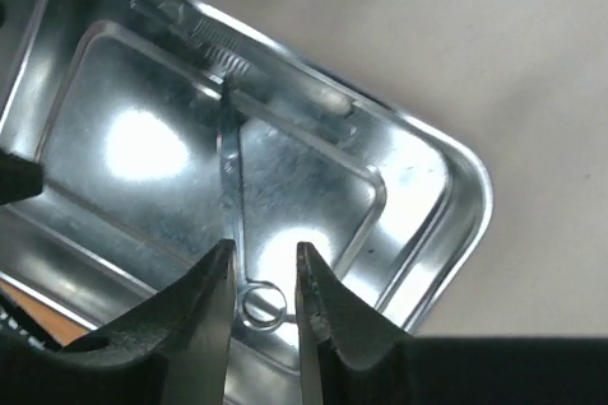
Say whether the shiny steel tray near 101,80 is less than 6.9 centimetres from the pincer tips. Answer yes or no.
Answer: No.
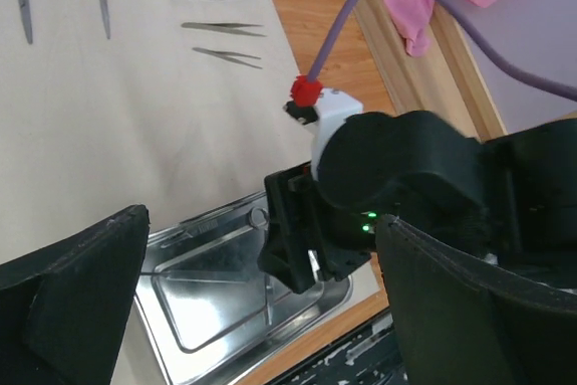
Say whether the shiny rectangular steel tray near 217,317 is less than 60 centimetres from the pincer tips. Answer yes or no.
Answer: Yes.
